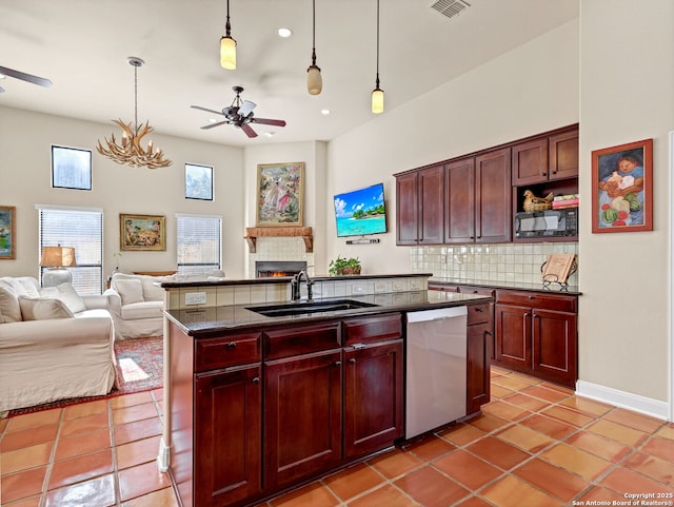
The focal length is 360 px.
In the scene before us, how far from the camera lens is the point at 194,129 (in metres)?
7.16

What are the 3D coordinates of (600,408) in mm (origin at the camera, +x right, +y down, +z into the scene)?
(2177, 1277, 2980)

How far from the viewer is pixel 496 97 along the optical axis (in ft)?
14.8

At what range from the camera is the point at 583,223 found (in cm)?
328

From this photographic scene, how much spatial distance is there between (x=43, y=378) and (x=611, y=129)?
5299mm

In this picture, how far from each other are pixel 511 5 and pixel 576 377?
3.58 meters

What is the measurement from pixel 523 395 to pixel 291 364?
97.1 inches

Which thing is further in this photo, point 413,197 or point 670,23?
point 413,197

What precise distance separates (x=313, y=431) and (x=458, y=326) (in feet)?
4.20

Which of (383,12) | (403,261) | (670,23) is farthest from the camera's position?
(403,261)

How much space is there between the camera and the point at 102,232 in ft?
22.5

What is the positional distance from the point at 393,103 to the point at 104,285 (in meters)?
6.20

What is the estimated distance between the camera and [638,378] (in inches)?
115

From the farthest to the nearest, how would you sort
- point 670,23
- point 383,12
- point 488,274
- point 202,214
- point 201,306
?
point 202,214
point 488,274
point 383,12
point 670,23
point 201,306

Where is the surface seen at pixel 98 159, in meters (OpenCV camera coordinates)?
(-4.51, -1.77, 6.83)

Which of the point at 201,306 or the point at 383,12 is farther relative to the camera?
the point at 383,12

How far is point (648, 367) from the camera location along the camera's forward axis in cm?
286

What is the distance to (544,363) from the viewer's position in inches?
138

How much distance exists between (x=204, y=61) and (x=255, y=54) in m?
0.71

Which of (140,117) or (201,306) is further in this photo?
(140,117)

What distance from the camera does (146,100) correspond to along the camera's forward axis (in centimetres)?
579

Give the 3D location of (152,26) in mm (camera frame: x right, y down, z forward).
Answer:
(-1981, -2427, 3871)

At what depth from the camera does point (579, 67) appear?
3361 mm
